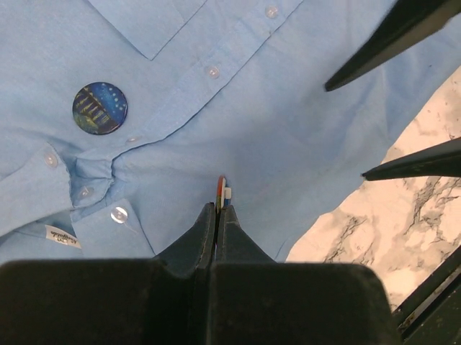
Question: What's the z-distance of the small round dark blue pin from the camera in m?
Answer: 0.230

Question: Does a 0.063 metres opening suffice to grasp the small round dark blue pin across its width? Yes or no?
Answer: yes

